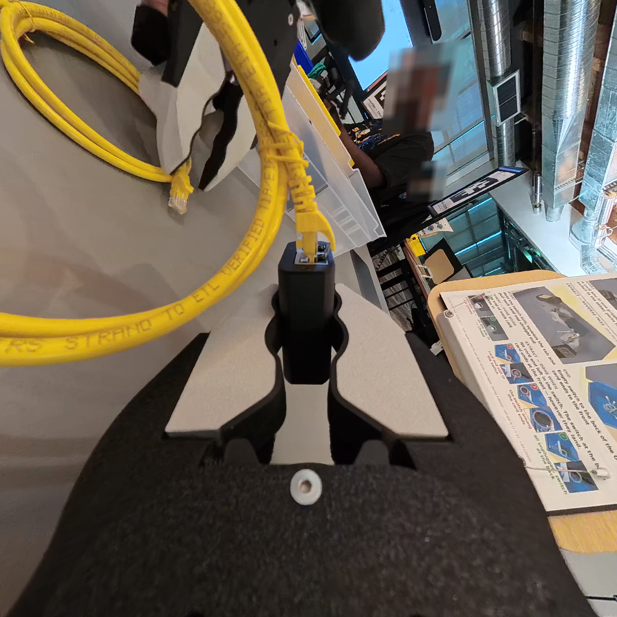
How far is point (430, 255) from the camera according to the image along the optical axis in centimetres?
285.1

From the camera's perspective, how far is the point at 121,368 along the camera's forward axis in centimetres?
13.0

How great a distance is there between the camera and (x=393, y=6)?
2.805 m

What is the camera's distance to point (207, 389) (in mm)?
72

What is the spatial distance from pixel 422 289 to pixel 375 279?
193.6cm

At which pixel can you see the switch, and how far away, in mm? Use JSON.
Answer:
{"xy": [306, 320], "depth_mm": 99}

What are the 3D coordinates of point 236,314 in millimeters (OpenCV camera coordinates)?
(-28, 2, 102)

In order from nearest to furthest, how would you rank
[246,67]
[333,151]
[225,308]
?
[246,67], [225,308], [333,151]

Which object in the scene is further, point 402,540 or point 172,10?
point 172,10

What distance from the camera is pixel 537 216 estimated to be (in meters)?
4.787

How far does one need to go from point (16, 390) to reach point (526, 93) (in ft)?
20.546

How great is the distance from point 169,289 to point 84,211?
6.1 cm

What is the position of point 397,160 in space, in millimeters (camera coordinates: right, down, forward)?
(403, -668, 1166)

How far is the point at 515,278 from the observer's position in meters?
0.428

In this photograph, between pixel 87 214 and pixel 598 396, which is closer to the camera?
pixel 87 214

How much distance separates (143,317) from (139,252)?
11.3 centimetres

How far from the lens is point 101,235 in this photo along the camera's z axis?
0.151 metres

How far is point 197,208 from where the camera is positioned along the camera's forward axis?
0.231 metres
